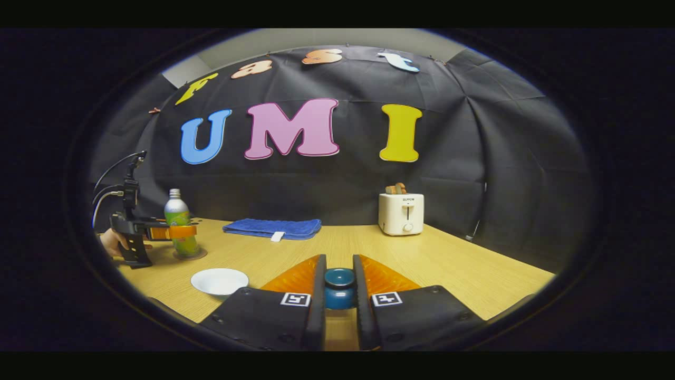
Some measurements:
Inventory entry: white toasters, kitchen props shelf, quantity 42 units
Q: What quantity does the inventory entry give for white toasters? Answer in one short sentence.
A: The entry gives a quantity of 42 units.
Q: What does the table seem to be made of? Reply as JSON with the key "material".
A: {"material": "wood"}
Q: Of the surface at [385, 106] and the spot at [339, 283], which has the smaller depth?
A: the spot at [339, 283]
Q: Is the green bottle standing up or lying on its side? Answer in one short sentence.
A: The green bottle is standing upright.
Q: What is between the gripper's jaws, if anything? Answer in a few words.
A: A small dark teal, rounded object
